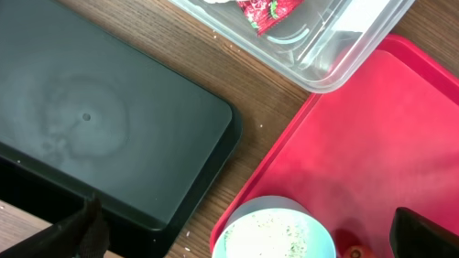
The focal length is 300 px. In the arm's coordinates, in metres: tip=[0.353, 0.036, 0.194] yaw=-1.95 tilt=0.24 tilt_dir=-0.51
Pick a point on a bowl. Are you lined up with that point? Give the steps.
Bowl: at (283, 204)
Going straight down, the gripper lands at: (241, 106)
Gap right in the image ≈ 0.042 m
Gap up in the image ≈ -0.093 m
Image right, in the arm's axes = (cos(yaw), sin(yaw)) = (cos(-1.95), sin(-1.95)) = (-0.370, -0.929)
Image up, in the arm's axes = (-sin(yaw), cos(yaw)) = (0.929, -0.370)
Move = gap right × image right + gap up × image up = 0.042 × (-0.370, -0.929) + (-0.093) × (0.929, -0.370) = (-0.102, -0.005) m
Goal = tip + move = (0.353, 0.036) + (-0.102, -0.005) = (0.251, 0.031) m
Distance to move = √((-0.102)² + (-0.005)²) = 0.102 m
Lined up (within 0.02 m)? 0.102 ≥ 0.02, so no
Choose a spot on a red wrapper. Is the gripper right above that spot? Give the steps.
Red wrapper: at (269, 7)
Going straight down, the gripper lands at: (241, 106)
Gap right in the image ≈ 0.024 m
Gap up in the image ≈ 0.091 m
Image right, in the arm's axes = (cos(yaw), sin(yaw)) = (cos(-1.95), sin(-1.95)) = (-0.370, -0.929)
Image up, in the arm's axes = (-sin(yaw), cos(yaw)) = (0.929, -0.370)
Move = gap right × image right + gap up × image up = 0.024 × (-0.370, -0.929) + 0.091 × (0.929, -0.370) = (0.076, -0.056) m
Goal = tip + move = (0.353, 0.036) + (0.076, -0.056) = (0.429, -0.020) m
Distance to move = √(0.076² + (-0.056)²) = 0.094 m
Lined up (within 0.02 m)? 0.094 ≥ 0.02, so no
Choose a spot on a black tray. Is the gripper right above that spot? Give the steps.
Black tray: at (84, 122)
Going straight down, the gripper lands at: (241, 106)
Gap right in the image ≈ -0.154 m
Gap up in the image ≈ -0.016 m
Image right, in the arm's axes = (cos(yaw), sin(yaw)) = (cos(-1.95), sin(-1.95)) = (-0.370, -0.929)
Image up, in the arm's axes = (-sin(yaw), cos(yaw)) = (0.929, -0.370)
Move = gap right × image right + gap up × image up = -0.154 × (-0.370, -0.929) + (-0.016) × (0.929, -0.370) = (0.042, 0.149) m
Goal = tip + move = (0.353, 0.036) + (0.042, 0.149) = (0.395, 0.185) m
Distance to move = √(0.042² + 0.149²) = 0.155 m
Lined up (within 0.02 m)? 0.155 ≥ 0.02, so no
